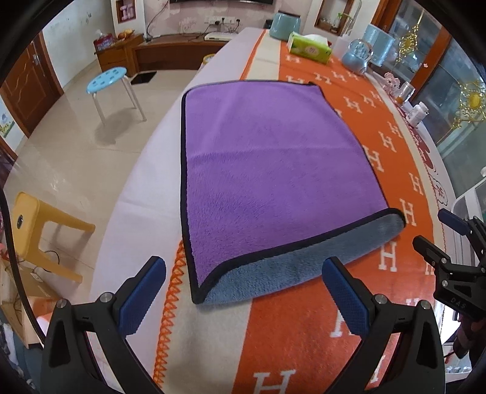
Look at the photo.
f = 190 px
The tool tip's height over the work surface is 49mm.
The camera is 182mm above the work surface.
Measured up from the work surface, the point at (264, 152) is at 0mm.
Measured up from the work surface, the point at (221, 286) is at 18mm.
